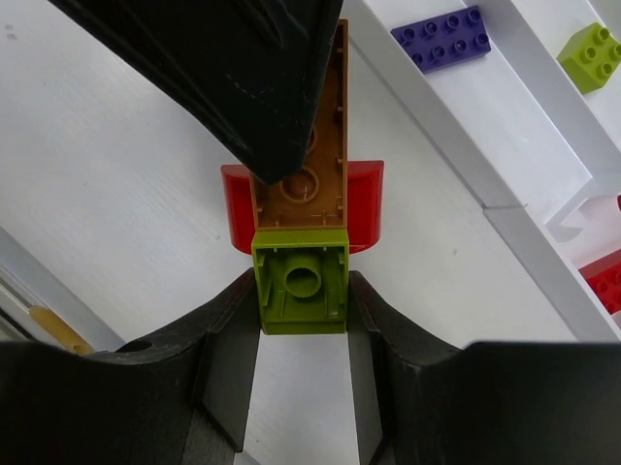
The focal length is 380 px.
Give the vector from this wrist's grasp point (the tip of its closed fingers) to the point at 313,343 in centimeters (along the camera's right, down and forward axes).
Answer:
(0.2, 5.7, 10.4)

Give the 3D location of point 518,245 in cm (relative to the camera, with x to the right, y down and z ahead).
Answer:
(13.8, 1.1, 26.3)

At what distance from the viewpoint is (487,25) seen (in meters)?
0.258

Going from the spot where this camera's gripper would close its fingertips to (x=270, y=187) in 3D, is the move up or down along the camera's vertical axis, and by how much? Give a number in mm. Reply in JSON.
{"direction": "up", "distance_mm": 33}

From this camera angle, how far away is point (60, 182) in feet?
0.738

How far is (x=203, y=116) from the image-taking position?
8.4 centimetres

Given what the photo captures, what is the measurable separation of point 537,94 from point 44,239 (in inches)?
13.26

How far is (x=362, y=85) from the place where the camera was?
9.91 inches

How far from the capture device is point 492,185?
242 mm

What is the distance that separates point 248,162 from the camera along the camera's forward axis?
0.310 feet

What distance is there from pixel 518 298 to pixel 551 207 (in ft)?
0.232

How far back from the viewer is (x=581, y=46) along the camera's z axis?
9.99 inches

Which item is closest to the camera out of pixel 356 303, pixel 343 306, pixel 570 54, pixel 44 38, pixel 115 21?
pixel 115 21

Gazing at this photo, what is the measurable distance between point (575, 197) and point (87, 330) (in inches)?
13.56

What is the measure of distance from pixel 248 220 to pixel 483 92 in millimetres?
209

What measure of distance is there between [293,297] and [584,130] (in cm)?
24.6

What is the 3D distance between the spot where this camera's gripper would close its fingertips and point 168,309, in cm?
12.9

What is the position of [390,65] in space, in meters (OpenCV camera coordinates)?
(0.045, -0.103, 0.237)

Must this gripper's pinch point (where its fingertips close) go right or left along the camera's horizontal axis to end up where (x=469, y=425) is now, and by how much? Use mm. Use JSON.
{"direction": "right", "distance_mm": 20}

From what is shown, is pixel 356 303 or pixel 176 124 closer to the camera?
pixel 356 303

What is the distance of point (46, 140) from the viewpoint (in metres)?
0.223

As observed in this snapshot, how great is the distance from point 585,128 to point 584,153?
0.025 metres

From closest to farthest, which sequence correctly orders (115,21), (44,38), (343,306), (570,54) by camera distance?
(115,21) → (343,306) → (44,38) → (570,54)

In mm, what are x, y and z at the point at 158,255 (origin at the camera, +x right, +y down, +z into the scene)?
(-99, 16, 235)

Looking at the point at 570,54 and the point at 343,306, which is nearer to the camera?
the point at 343,306

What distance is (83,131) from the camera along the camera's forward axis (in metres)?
0.226

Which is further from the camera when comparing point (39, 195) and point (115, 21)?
point (39, 195)
